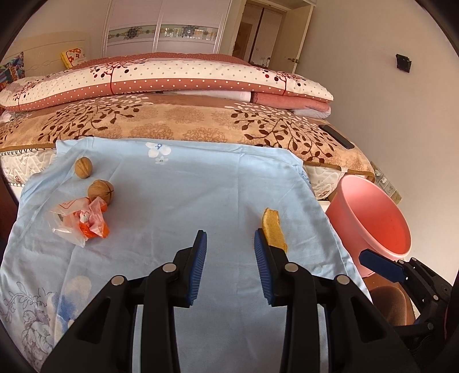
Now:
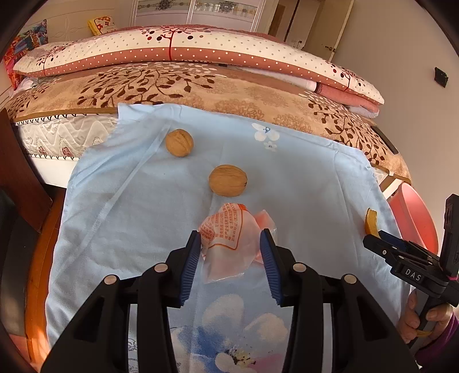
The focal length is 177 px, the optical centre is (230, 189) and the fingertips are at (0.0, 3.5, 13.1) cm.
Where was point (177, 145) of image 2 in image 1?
[78, 169]
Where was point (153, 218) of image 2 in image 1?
[57, 220]
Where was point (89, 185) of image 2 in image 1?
[29, 200]
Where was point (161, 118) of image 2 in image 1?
[79, 150]
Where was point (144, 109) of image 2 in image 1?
[71, 143]
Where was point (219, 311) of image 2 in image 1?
[75, 287]
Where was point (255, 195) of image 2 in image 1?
[129, 201]
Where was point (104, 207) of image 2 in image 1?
[34, 214]
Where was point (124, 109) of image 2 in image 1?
[59, 145]
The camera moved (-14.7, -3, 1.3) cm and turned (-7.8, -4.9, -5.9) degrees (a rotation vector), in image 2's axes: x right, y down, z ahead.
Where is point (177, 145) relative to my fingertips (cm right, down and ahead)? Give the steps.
Match in image 1: (78, 169)
Lens distortion: too large to triangulate
Depth by eye ≈ 19.5 cm
Right of the camera ≈ -6.1 cm
Down from the camera ≈ -5.1 cm
From the fingertips = (right, down, depth) − fingertips = (-6.1, -5.1, 19.5) − (0.0, 3.5, 13.1) = (-6.1, -8.6, 6.4) cm
Between the fingers? no
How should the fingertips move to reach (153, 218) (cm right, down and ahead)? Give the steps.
Match in image 1: (57, 220)
Lens distortion: too large to triangulate
Depth by eye ≈ 15.3 cm
Right of the camera ≈ -7.1 cm
Down from the camera ≈ 2.8 cm
From the fingertips = (right, down, depth) − fingertips = (-7.1, 2.8, 15.3) − (0.0, 3.5, 13.1) = (-7.1, -0.7, 2.2) cm
Between the fingers? no
